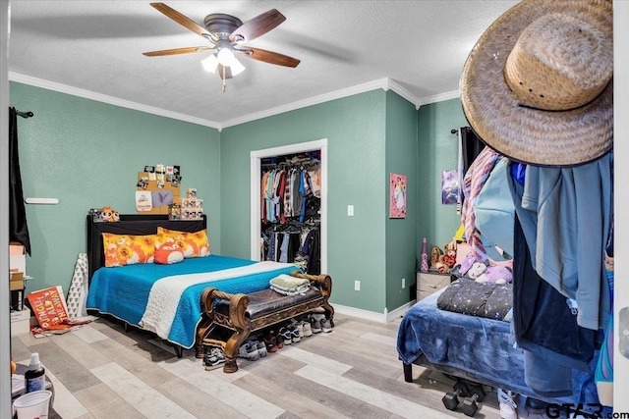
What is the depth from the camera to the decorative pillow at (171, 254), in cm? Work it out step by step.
Edges: (154, 253), (183, 253)
Real span across the view ≈ 33.2 cm
Apparent span = 183 - 154 = 29 px
Focal length ≈ 350 px
Depth = focal length × real span / apparent span = 350 × 33.2 / 29 = 400.7 cm
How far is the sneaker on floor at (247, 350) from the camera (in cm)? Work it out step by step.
Edges: (238, 351), (259, 351)
Real span across the view ≈ 16.2 cm
Apparent span = 259 - 238 = 21 px
Depth = focal length × real span / apparent span = 350 × 16.2 / 21 = 270.0 cm
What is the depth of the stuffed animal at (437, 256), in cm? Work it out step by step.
Edges: (438, 246), (434, 269)
Real span across the view ≈ 27.6 cm
Apparent span = √((438 - 434)² + (269 - 246)²) = 23 px
Depth = focal length × real span / apparent span = 350 × 27.6 / 23 = 420.0 cm
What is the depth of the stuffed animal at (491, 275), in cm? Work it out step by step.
Edges: (475, 279), (512, 278)
Real span across the view ≈ 30.8 cm
Apparent span = √((512 - 475)² + (279 - 278)²) = 37 px
Depth = focal length × real span / apparent span = 350 × 30.8 / 37 = 291.4 cm
